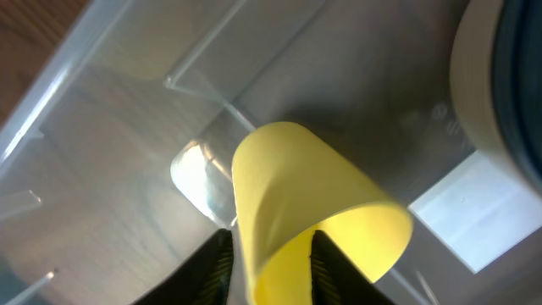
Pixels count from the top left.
**Question:** What is the direct line distance between pixel (179, 27) and pixel (164, 195) in cm?
**Answer:** 12.7 centimeters.

**Question:** Could you estimate how far pixel (202, 33) is from the camera in cm?
**Answer:** 19.1 centimeters.

**Question:** If you measured straight from pixel (79, 223) to pixel (332, 266) with a ruler, what would you get in cm?
**Answer:** 24.5 centimeters.

**Question:** Pixel (79, 223) or pixel (371, 12): which one is farther away from the camera?
**Answer:** Pixel (79, 223).

**Question:** What's the distance between pixel (418, 203) and pixel (371, 12) in cm?
**Answer:** 13.5 centimeters.

**Question:** How far back from the lens is pixel (164, 195) in cm?
**Answer:** 21.9 centimeters.

**Question:** What's the distance from my viewpoint to pixel (418, 203) in cm?
**Answer:** 19.6 centimeters.

**Question:** Could you estimate how far pixel (332, 266) is from the camera in cm?
**Answer:** 7.2 centimeters.

